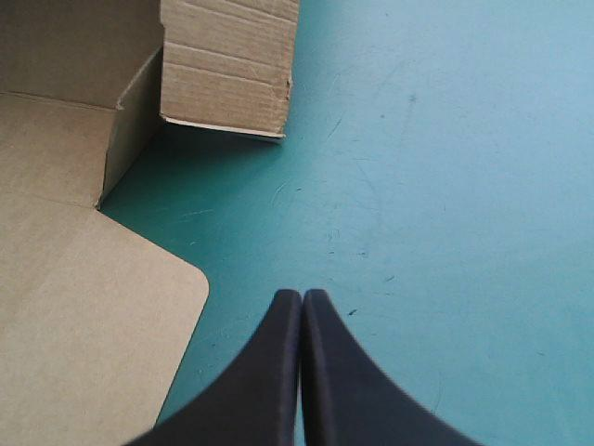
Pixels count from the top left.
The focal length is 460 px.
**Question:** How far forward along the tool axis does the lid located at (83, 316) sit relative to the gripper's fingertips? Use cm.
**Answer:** 11.9 cm

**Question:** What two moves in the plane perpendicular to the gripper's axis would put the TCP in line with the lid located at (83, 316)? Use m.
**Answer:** left: 0.122 m / down: 0.080 m

